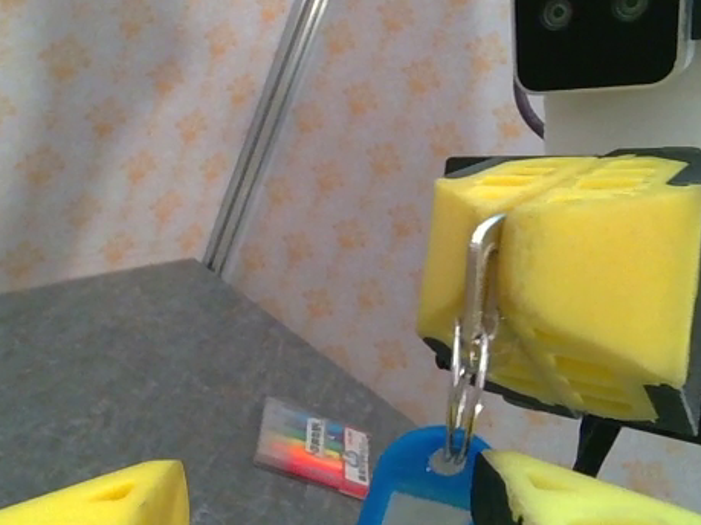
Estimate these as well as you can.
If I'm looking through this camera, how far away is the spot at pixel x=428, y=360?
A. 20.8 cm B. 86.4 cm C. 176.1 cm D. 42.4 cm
B
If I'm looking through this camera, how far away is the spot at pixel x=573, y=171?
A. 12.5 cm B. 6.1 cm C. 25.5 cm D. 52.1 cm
A
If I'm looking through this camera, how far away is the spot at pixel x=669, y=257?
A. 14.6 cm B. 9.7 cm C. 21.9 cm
B
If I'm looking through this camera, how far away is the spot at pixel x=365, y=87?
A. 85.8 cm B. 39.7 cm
A
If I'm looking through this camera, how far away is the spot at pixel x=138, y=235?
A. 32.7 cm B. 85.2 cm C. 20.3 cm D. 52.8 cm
B
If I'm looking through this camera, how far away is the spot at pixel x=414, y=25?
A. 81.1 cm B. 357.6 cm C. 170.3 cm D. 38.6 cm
A
